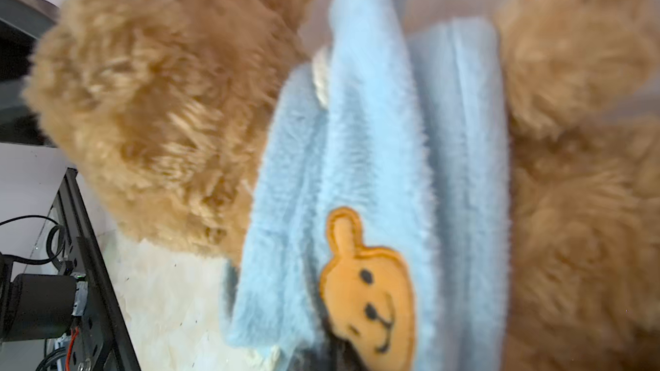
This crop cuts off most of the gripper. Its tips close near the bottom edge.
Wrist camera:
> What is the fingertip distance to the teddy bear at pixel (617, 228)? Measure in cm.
8.1 cm
